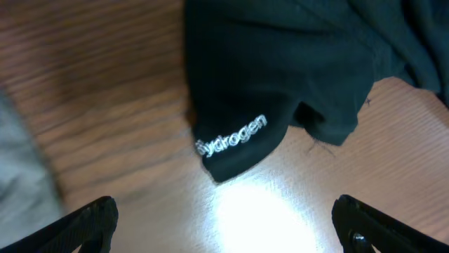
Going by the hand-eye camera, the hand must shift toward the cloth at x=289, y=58 up.
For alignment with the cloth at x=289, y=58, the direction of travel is right.
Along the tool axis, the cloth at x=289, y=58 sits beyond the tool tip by 9.1 cm.
